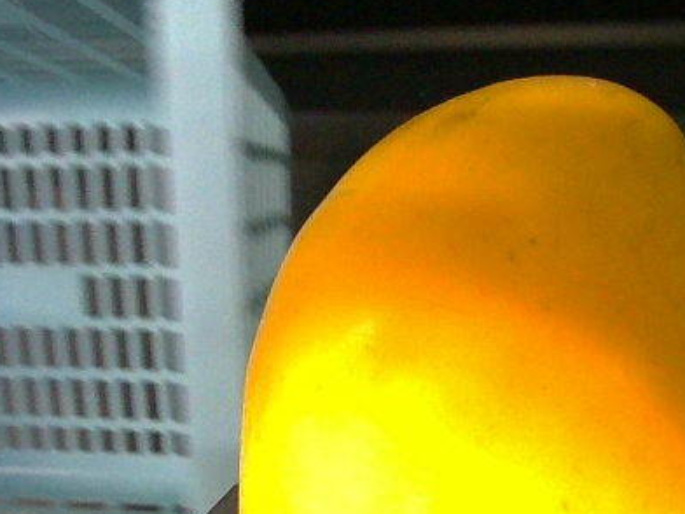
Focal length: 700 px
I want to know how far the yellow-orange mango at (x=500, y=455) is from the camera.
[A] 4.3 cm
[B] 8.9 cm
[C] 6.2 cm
[C] 6.2 cm
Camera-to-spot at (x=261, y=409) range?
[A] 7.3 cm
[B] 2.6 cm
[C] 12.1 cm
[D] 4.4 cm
[A] 7.3 cm
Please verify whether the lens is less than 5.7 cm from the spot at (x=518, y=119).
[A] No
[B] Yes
[A] No
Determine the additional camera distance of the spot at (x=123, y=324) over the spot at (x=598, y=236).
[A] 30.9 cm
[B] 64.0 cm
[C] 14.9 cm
[A] 30.9 cm
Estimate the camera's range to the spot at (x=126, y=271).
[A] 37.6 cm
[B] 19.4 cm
[A] 37.6 cm
